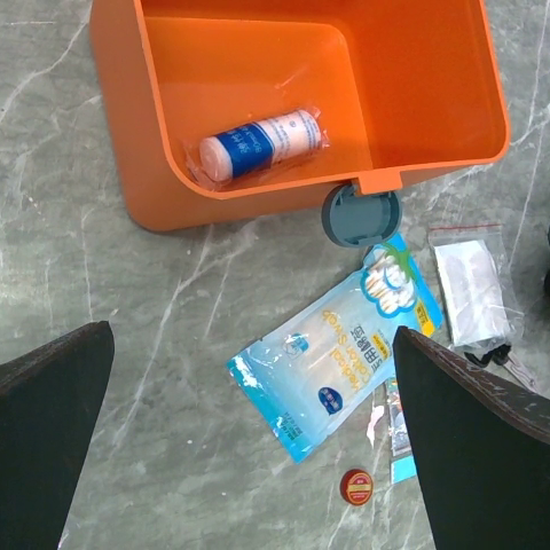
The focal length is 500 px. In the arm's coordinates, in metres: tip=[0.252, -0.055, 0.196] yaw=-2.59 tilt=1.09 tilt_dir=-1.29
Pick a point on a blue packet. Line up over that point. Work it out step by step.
Blue packet: pixel (337, 350)
Spot straight below the gripper: (130, 340)
Offset right in the image ≈ 0.147 m
Offset up in the image ≈ -0.005 m
Image right, in the arm's axes = (cos(yaw), sin(yaw)) = (cos(-2.59), sin(-2.59)) = (-0.852, -0.524)
Image up, in the arm's axes = (-sin(yaw), cos(yaw)) = (0.524, -0.852)
Move = offset right × image right + offset up × image up = 0.147 × (-0.852, -0.524) + (-0.005) × (0.524, -0.852) = (-0.128, -0.073) m
Goal = tip + move = (0.252, -0.055) + (-0.128, -0.073) = (0.124, -0.128) m
Length of the move = √((-0.128)² + (-0.073)²) = 0.147 m
Lined up already (within 0.02 m)? 0.147 ≥ 0.02, so no
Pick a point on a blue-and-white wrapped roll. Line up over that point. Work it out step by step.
Blue-and-white wrapped roll: pixel (260, 140)
Spot straight below the gripper: (130, 340)
Offset right in the image ≈ 0.069 m
Offset up in the image ≈ 0.131 m
Image right, in the arm's axes = (cos(yaw), sin(yaw)) = (cos(-2.59), sin(-2.59)) = (-0.852, -0.524)
Image up, in the arm's axes = (-sin(yaw), cos(yaw)) = (0.524, -0.852)
Move = offset right × image right + offset up × image up = 0.069 × (-0.852, -0.524) + 0.131 × (0.524, -0.852) = (0.010, -0.148) m
Goal = tip + move = (0.252, -0.055) + (0.010, -0.148) = (0.262, -0.203) m
Length of the move = √(0.010² + (-0.148)²) = 0.148 m
Lined up already (within 0.02 m)? 0.148 ≥ 0.02, so no
